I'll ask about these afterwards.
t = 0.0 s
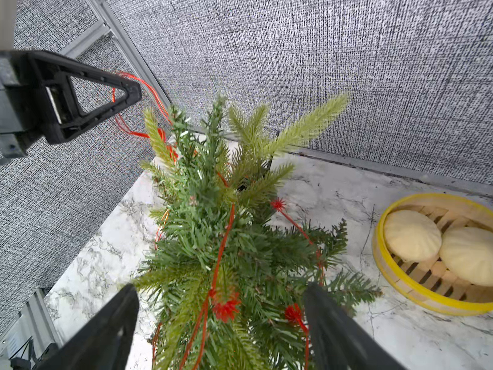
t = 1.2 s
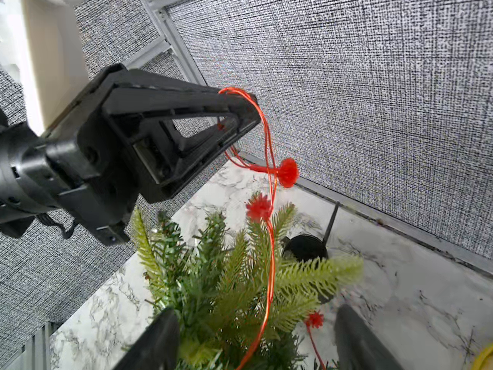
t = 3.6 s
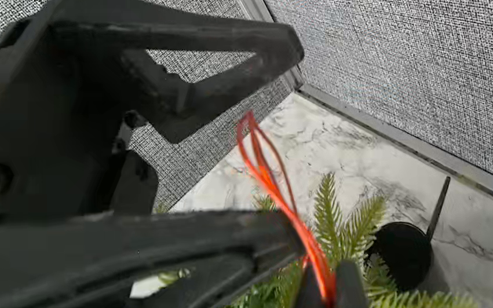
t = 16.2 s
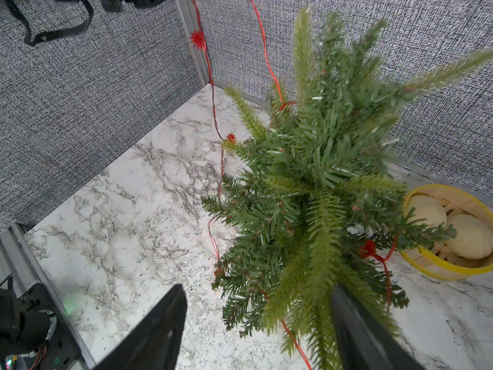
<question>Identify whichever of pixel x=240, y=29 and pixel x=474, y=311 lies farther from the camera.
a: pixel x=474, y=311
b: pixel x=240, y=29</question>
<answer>b</answer>
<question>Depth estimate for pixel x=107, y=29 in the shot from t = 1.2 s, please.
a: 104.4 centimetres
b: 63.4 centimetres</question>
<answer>b</answer>
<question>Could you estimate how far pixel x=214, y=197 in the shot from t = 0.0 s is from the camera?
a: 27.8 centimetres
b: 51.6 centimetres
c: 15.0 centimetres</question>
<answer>c</answer>
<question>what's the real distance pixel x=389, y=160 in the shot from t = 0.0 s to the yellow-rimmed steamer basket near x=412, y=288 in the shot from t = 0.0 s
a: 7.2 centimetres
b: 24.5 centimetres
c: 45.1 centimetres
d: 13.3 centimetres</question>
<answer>b</answer>
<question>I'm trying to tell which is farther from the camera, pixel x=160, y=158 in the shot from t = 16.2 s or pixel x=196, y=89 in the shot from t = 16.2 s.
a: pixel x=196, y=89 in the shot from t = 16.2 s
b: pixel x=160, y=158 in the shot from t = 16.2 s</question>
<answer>a</answer>
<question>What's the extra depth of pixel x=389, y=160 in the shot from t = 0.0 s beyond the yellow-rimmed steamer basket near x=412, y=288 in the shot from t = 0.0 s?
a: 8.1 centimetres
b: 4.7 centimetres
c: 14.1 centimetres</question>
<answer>c</answer>
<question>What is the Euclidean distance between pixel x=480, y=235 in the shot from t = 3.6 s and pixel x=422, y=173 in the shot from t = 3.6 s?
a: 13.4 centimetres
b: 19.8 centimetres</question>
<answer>a</answer>
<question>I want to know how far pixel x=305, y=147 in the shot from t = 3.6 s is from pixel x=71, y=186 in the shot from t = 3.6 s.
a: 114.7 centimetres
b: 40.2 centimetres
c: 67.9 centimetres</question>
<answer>c</answer>
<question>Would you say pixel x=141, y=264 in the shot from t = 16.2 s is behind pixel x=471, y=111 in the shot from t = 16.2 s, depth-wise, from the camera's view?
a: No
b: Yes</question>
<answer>b</answer>
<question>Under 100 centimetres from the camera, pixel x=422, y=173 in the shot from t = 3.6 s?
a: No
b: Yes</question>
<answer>b</answer>
